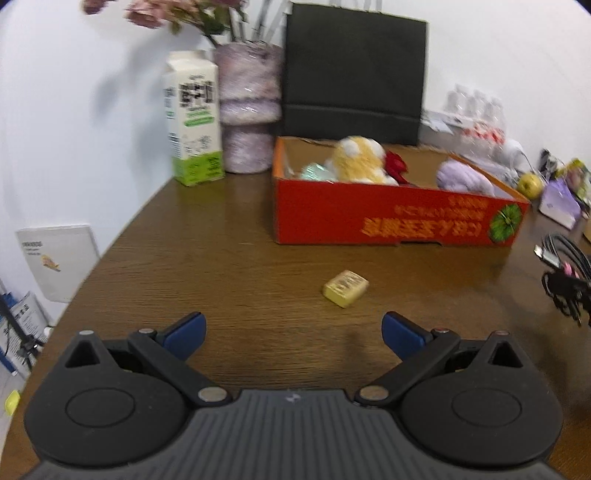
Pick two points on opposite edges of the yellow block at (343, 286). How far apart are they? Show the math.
True size ≈ 2.5 cm
Edges: (335, 276), (355, 300)
Apparent size = √((355 - 335)² + (300 - 276)²) = 31 px
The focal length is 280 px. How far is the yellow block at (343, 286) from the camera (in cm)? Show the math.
Distance = focal length × true size / apparent size = 280 × 2.5 / 31 = 22.6 cm
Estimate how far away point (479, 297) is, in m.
0.214
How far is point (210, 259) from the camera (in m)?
0.258
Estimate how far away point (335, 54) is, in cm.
37.9
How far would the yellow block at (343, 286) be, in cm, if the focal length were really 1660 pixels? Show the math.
Distance = focal length × true size / apparent size = 1660 × 2.5 / 31 = 133.9 cm
